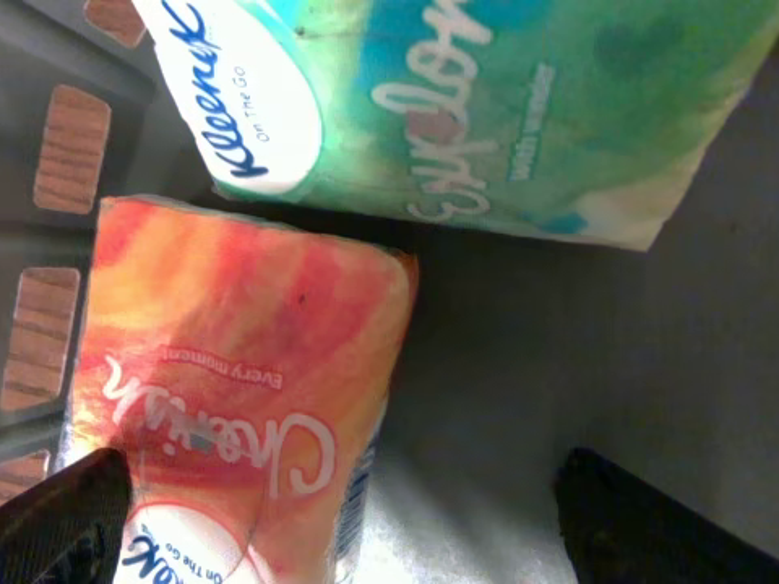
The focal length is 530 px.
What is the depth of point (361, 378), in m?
0.080
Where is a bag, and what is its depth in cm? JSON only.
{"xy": [508, 115], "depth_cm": 6.1}
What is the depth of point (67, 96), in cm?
8.5
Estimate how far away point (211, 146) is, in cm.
8.2
